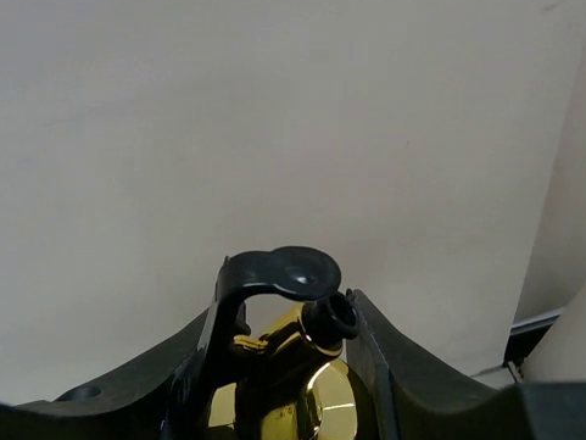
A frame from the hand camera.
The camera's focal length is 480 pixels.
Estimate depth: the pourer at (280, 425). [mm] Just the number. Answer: 85
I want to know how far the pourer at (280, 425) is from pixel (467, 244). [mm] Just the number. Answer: 341
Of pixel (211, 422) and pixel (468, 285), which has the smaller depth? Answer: pixel (211, 422)
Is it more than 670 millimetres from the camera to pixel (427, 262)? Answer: nope
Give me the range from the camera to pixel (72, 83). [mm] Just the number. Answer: 255
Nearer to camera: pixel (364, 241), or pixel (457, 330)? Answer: pixel (364, 241)
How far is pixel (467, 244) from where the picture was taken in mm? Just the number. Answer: 393
